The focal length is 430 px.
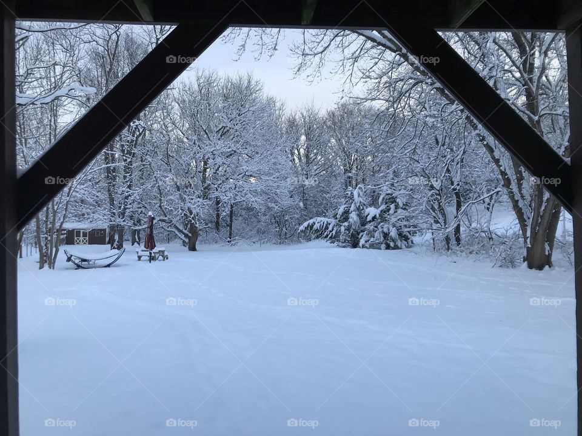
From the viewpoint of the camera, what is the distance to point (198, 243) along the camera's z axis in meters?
21.0

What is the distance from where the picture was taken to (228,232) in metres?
21.6

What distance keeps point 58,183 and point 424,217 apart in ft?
41.6

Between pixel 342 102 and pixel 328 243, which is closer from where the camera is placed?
pixel 342 102

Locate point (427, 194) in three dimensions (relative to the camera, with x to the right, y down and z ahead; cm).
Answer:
(409, -70, 1289)

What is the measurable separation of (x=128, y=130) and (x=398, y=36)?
16.6 m

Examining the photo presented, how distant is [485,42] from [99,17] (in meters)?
9.00

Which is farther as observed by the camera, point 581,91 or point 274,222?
point 274,222

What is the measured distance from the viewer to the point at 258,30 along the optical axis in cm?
849

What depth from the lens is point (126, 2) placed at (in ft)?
8.13

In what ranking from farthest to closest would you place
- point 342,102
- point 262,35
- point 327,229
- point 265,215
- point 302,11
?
point 265,215 → point 327,229 → point 342,102 → point 262,35 → point 302,11

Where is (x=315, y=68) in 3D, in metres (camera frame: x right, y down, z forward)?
(0.56, -3.42, 9.83)

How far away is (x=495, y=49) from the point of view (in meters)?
9.66

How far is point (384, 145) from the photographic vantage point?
42.7 feet

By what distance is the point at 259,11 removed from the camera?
8.59 feet

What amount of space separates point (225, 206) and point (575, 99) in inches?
731

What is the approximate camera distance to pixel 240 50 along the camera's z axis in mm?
8336

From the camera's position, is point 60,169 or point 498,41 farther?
point 498,41

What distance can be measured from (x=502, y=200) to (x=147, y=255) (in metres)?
11.1

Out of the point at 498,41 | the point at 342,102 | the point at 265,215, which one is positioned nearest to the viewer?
the point at 498,41

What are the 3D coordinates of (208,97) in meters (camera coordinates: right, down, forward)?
(-3.54, -5.19, 18.56)

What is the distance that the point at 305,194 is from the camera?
76.8 feet

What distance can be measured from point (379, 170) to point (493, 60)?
32.2ft
